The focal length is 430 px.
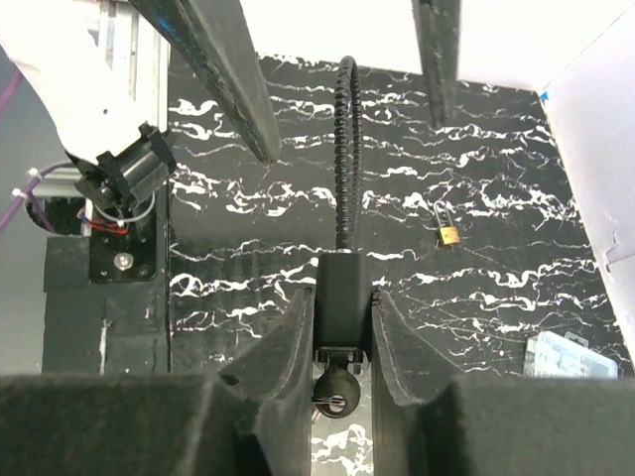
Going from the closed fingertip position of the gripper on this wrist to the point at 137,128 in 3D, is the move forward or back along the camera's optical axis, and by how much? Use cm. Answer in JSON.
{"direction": "forward", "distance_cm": 26.2}

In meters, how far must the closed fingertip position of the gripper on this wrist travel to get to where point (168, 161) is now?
0.347

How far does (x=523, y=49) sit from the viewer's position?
77.0 cm

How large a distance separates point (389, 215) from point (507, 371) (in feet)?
0.926

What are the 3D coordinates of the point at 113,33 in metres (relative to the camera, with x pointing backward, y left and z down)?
(-0.630, 0.286, -0.290)

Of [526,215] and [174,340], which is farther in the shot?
[526,215]

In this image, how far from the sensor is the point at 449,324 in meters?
0.598

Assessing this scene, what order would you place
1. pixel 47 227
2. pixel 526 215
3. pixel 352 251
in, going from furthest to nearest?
pixel 526 215
pixel 47 227
pixel 352 251

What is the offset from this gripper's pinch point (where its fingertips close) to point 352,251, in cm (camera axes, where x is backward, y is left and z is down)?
(-0.5, -0.3, -1.6)

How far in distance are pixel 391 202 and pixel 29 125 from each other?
47.9 centimetres

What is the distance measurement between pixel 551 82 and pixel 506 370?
60.8 cm

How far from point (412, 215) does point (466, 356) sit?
0.220 meters

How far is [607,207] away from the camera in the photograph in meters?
0.729

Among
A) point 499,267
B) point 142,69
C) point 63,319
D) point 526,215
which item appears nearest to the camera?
point 63,319

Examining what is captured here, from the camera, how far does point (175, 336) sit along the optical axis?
1.632 feet

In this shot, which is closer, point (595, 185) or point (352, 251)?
point (352, 251)

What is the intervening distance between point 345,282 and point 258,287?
0.424 metres

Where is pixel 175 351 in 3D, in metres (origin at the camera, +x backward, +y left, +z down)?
(-0.492, 0.158, 0.127)

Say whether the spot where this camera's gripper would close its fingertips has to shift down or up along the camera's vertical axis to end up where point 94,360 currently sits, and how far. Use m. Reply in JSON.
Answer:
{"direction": "down", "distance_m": 0.109}

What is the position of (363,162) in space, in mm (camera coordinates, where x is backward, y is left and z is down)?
(-662, -73, -117)

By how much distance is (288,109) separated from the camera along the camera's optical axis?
0.660m

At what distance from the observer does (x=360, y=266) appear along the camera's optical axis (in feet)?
0.443

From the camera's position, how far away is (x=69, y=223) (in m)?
0.515

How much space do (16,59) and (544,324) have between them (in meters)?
0.706

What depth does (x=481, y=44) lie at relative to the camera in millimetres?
744

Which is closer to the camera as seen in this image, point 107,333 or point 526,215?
point 107,333

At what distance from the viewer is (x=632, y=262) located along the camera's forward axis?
2.255 feet
